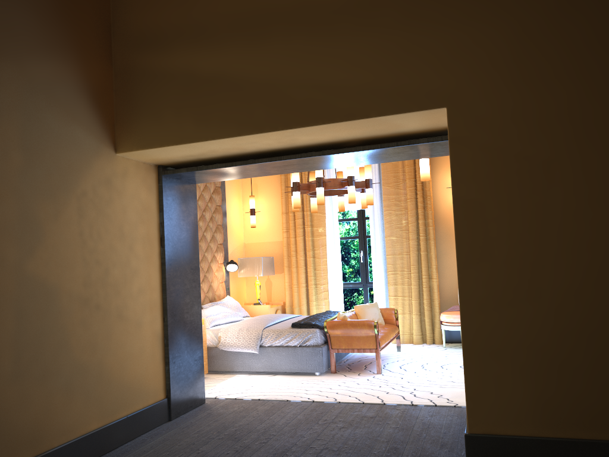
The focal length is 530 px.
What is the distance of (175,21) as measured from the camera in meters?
3.95

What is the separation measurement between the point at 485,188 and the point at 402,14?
49.1 inches

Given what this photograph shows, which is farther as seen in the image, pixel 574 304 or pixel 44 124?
pixel 44 124

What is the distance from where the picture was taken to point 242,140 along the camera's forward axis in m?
3.86

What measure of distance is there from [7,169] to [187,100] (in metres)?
1.33

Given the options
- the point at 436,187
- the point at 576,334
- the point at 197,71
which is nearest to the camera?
the point at 576,334

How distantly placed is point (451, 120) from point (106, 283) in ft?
8.76

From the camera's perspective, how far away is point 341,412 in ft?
14.7

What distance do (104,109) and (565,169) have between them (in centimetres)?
323

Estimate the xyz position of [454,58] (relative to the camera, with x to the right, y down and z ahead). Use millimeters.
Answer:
(936, -1128, 3288)

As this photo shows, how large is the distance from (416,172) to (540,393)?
205 inches

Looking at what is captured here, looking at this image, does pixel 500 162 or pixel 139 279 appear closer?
pixel 500 162

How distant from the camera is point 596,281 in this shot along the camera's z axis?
3.00 metres

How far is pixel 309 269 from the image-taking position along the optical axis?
27.5ft

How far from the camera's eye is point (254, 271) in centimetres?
815

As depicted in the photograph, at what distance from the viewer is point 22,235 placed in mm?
3208

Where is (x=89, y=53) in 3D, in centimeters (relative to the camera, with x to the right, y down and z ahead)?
(-158, -136, 388)

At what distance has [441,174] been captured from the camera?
26.2ft

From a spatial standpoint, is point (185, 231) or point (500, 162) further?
point (185, 231)

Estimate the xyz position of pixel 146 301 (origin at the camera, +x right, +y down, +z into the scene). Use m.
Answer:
(-1.30, 0.51, 4.33)

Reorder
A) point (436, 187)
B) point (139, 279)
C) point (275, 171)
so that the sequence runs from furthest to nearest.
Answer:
1. point (436, 187)
2. point (275, 171)
3. point (139, 279)

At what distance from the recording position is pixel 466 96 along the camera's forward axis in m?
3.26

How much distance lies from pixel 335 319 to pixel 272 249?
2708 mm
